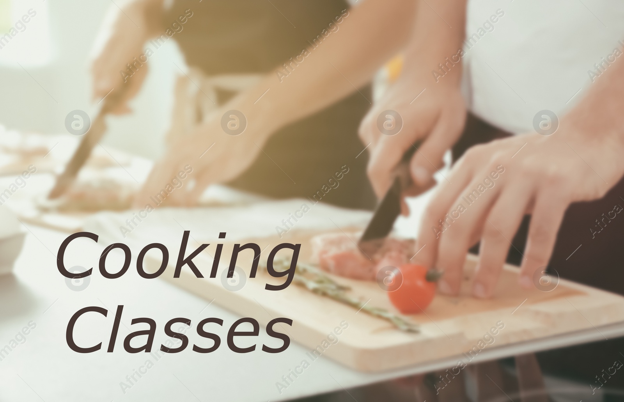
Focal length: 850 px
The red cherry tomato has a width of 38 mm.
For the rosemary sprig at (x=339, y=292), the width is 14 mm.
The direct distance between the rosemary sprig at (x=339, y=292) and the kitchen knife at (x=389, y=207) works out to 131 mm.
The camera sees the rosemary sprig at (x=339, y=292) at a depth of 680 mm.
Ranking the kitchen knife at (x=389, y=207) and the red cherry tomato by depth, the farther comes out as the kitchen knife.
